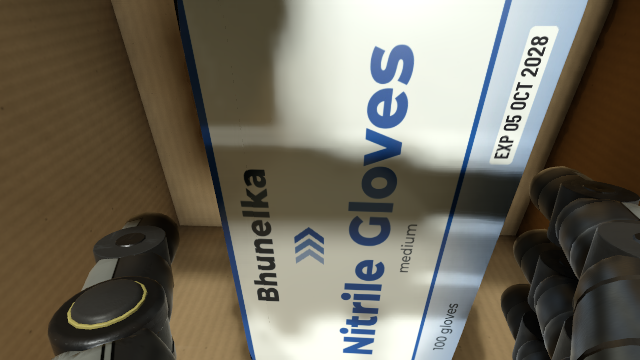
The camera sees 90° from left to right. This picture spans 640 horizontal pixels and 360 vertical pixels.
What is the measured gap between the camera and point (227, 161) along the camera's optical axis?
0.410ft

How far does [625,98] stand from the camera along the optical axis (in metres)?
0.22

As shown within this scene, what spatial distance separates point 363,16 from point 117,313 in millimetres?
108

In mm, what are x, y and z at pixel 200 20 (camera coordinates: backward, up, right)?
(-99, 49, -36)

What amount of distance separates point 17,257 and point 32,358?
63 millimetres

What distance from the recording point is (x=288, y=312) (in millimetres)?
173

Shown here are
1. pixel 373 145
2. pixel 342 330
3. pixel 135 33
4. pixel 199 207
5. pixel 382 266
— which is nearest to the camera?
pixel 373 145

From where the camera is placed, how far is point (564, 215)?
10.7cm

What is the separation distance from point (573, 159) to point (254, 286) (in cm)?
27.2

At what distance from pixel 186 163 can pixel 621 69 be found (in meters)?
0.36

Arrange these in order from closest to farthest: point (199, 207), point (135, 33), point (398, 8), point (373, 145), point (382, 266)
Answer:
point (398, 8)
point (373, 145)
point (382, 266)
point (135, 33)
point (199, 207)

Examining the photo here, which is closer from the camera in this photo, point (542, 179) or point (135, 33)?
point (542, 179)

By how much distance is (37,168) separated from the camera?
7.47 inches

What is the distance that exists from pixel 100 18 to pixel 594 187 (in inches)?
12.17

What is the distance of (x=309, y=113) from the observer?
113 millimetres

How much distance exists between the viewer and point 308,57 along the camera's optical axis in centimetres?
10.3

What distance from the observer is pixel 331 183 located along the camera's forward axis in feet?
0.42

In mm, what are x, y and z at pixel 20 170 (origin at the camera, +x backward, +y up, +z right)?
(-180, 5, -166)

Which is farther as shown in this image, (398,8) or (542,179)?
(542,179)

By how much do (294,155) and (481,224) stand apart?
8.2 centimetres

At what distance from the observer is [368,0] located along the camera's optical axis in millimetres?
93

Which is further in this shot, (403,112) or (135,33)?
(135,33)

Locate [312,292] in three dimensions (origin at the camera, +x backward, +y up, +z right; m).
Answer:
(-0.163, -0.057, -0.004)
